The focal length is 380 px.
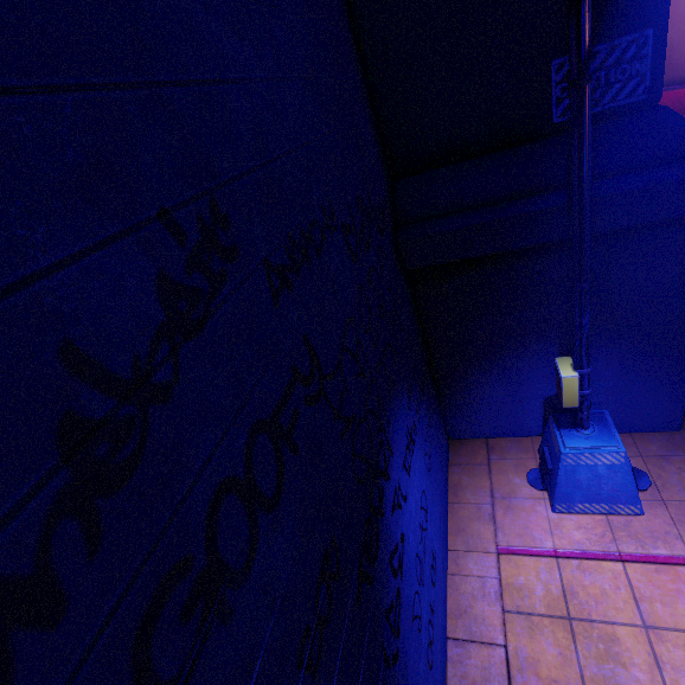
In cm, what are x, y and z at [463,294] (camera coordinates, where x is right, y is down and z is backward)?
(167, -67, -512)

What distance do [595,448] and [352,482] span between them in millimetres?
3803

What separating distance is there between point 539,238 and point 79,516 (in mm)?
4631

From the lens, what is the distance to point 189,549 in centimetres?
122

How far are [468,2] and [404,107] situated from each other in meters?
1.10

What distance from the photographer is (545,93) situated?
3.98 meters

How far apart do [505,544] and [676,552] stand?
6.13 feet

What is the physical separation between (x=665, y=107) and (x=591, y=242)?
146 cm

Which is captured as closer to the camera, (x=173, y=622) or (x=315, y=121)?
(x=173, y=622)

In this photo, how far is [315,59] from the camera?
2831 mm

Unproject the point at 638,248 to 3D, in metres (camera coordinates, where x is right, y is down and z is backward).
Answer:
(3.43, -1.10, -4.27)

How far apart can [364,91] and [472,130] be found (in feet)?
4.40

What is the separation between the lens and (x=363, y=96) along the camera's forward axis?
13.5 ft

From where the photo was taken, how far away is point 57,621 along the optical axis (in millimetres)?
871

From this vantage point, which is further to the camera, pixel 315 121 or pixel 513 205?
pixel 513 205

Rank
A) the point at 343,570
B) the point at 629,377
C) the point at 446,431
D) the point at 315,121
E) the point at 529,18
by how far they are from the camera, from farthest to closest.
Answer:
the point at 446,431, the point at 629,377, the point at 529,18, the point at 315,121, the point at 343,570

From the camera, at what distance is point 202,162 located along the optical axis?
4.86 feet

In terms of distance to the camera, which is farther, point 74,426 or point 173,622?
point 173,622

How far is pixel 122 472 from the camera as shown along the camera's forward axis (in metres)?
1.04

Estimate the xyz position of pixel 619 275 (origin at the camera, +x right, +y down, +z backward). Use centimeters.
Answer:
(337, -82, -449)

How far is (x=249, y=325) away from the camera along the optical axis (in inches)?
64.9

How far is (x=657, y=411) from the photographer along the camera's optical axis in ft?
17.9

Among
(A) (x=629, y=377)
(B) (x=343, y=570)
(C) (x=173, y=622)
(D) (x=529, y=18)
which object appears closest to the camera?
(C) (x=173, y=622)
